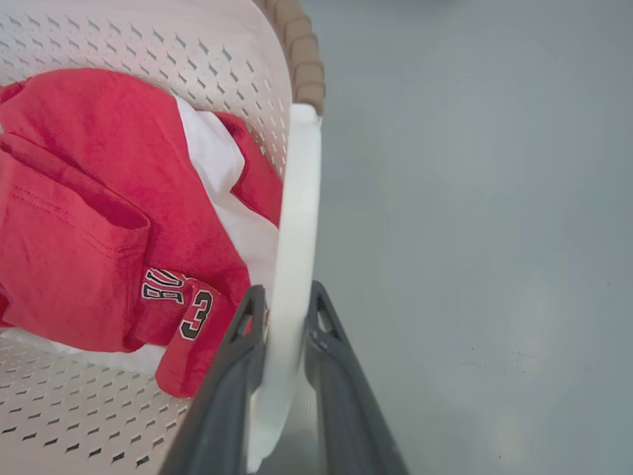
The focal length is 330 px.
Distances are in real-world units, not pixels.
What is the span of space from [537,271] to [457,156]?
97 millimetres

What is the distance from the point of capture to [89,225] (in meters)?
0.146

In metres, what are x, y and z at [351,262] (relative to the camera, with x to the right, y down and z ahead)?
(0.024, 0.019, 0.240)

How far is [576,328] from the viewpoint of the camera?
0.237 metres

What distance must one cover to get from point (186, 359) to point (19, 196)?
0.396ft

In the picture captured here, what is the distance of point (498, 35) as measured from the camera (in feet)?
0.729

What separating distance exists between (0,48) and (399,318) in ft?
0.947

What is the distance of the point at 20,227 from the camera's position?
145mm

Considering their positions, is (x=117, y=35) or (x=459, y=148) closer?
(x=117, y=35)

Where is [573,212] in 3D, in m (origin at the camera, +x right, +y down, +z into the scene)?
(0.177, -0.018, 0.240)

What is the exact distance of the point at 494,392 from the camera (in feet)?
0.773

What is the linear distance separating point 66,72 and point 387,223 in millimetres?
217

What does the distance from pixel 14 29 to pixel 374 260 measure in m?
0.243

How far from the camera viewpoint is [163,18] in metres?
0.115

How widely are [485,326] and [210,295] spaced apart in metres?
0.190

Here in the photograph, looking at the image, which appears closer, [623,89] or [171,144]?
[171,144]

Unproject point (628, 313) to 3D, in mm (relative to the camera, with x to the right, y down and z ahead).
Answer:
(213, 52, 236)

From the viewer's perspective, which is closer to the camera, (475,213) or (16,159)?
(16,159)

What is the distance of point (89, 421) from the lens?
0.162m

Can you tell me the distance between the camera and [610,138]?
24.0 centimetres

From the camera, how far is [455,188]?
9.53 inches
